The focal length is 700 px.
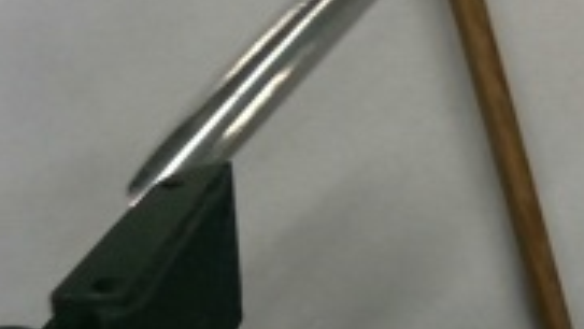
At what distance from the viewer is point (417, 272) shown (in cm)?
13.6

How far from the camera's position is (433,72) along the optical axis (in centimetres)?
14.4

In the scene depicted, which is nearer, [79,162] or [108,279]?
[108,279]

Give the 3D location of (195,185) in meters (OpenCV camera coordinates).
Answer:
(-0.012, 0.003, 0.093)

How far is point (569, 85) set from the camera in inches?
5.69

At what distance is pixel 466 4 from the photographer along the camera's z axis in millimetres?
143

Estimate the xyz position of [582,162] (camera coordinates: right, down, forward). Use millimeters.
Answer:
(62, 0, 141)

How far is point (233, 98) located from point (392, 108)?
1.25 inches

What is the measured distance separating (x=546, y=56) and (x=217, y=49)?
0.228ft

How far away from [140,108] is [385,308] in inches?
2.41

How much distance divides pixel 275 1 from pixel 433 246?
60 mm

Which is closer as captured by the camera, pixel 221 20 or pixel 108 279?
pixel 108 279

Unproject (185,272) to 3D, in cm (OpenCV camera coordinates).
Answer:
(-1.1, 1.2, 7.9)

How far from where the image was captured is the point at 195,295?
8.3cm

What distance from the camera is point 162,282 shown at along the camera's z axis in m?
0.073

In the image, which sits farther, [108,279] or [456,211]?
[456,211]

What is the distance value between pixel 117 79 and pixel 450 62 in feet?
0.219

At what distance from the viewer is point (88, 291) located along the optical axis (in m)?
0.069

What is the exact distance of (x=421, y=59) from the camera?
14.5 centimetres

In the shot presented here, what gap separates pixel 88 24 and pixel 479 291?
0.306 feet

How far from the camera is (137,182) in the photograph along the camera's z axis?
0.453ft
